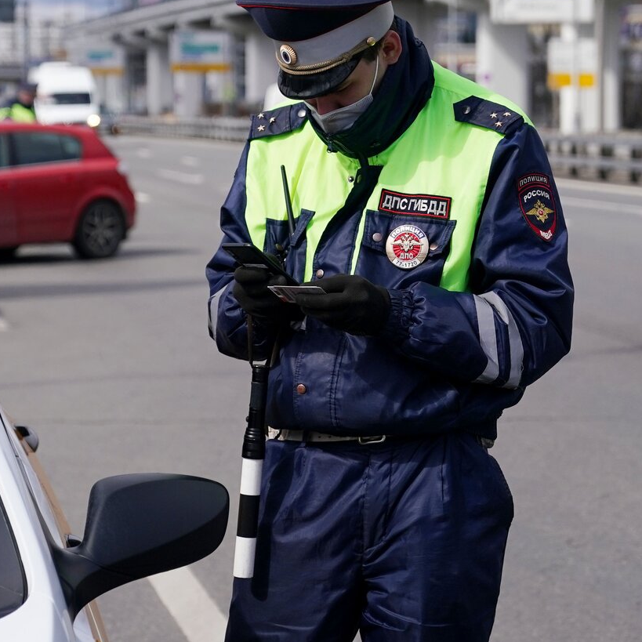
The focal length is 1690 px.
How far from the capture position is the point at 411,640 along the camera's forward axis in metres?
2.87

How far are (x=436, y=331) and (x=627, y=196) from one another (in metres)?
26.1

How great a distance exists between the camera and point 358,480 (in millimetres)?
2877

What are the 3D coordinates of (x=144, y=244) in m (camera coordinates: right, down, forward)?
(-2.11, -0.92, 20.25)

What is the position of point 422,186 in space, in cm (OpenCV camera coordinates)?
(17, -23, 288)

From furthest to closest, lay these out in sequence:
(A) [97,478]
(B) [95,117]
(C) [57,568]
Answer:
(B) [95,117] > (A) [97,478] > (C) [57,568]

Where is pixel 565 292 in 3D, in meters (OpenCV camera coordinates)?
(0.42, -0.05, 2.88)

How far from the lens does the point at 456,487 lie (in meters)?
2.88

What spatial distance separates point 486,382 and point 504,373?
35 mm

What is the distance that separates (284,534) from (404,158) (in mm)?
681

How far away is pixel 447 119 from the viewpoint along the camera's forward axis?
9.60 feet

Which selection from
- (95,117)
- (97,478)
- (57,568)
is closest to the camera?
(57,568)

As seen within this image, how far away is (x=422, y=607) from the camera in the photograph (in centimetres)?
286

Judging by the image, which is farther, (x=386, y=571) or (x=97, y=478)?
(x=97, y=478)

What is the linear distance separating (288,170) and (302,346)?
32 cm

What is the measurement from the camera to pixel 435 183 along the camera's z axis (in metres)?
2.88

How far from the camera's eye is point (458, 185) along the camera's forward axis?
2.88m

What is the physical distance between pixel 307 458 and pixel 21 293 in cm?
1267

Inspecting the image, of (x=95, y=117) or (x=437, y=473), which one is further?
(x=95, y=117)

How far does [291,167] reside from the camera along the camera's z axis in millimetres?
2996

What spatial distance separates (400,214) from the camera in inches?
113

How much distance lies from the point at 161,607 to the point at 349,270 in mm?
2977
